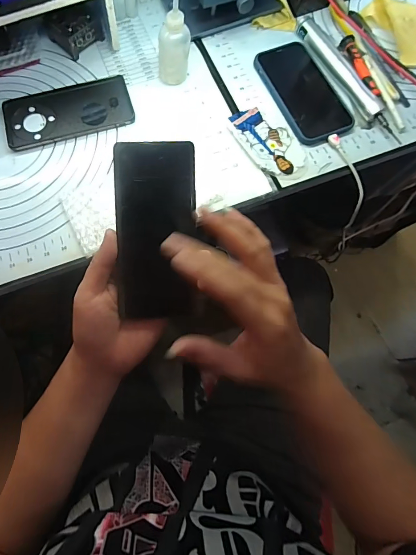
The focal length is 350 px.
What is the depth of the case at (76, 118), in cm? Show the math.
Endpoints: (5, 129), (130, 98)
Actual size: about 17.0 cm
Size in pixels = sqrt((130 - 5)^2 + (129 - 98)^2) = 129 px
Distance from the camera = focal length * actual size / size in pixels = 350 * 17.0 / 129 = 46.1 cm
